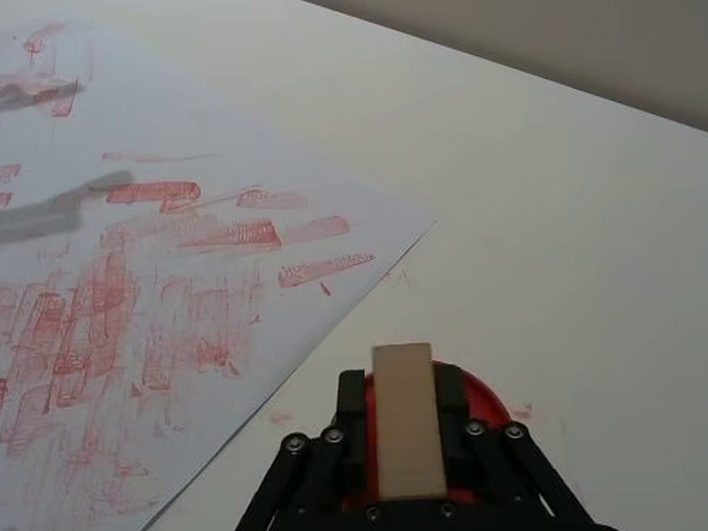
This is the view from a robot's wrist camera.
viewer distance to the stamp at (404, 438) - 14.1 centimetres.
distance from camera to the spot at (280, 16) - 36.2 centimetres.
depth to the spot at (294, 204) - 26.6 centimetres.
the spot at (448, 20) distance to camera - 36.6 centimetres.
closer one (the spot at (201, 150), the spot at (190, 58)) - The spot at (201, 150).
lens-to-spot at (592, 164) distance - 28.6 centimetres.
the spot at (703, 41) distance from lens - 29.8 centimetres.
